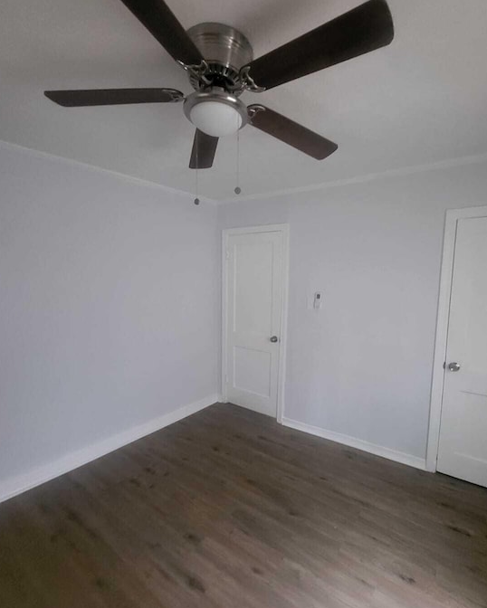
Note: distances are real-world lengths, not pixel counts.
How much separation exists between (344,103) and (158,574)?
2.60 metres

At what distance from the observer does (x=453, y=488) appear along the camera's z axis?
2165mm

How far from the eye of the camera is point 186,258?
331 centimetres

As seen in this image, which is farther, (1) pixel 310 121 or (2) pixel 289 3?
(1) pixel 310 121

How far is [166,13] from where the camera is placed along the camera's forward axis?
2.82 ft

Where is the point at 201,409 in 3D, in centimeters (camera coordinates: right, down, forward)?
(-49, 125, 358)

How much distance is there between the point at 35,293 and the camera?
2292 mm

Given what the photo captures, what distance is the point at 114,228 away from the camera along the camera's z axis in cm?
269

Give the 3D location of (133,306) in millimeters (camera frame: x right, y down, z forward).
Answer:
(-1004, 30, 2874)

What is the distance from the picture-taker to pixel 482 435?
2.14 meters

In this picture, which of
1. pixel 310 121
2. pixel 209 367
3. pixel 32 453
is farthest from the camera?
pixel 209 367

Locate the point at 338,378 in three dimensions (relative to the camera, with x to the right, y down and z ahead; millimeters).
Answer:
(910, 713, 2800)

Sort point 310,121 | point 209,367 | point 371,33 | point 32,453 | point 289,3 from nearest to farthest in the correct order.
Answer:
point 371,33 → point 289,3 → point 310,121 → point 32,453 → point 209,367

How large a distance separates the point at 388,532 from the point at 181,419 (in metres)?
2.22

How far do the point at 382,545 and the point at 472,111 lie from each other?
247 cm

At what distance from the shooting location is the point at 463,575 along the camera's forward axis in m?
1.49

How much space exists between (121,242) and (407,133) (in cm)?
230

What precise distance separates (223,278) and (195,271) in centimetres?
37

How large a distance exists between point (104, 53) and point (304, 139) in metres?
0.89

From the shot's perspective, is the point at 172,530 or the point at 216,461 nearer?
the point at 172,530

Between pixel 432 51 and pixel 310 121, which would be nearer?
pixel 432 51

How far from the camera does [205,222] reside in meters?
3.49

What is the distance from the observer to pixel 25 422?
2.27 m
